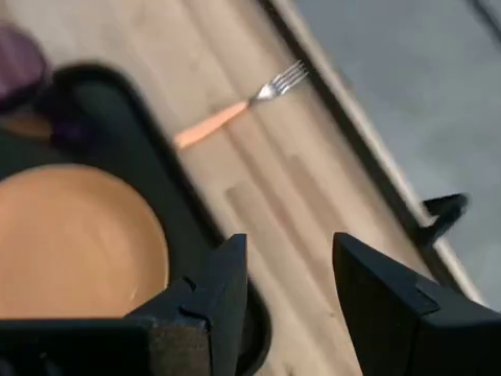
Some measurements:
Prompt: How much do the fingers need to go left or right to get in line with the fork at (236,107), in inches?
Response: left by 1.9

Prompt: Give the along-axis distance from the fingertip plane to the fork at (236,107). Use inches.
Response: 15.0

